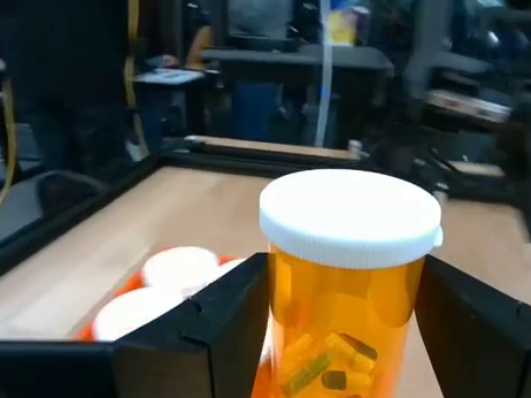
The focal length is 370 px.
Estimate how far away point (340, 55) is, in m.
0.847
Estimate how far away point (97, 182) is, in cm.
43.7
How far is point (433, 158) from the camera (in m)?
0.551
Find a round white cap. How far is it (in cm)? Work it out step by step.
Location: (351, 219)
Edge pixels: (260, 219), (439, 219)
Size in the image = 439 - 260 = 179 px
Actual size ~ 4.4 cm
Distance = focal length * actual size / size in the image = 370 * 4.4 / 179 = 9.1 cm
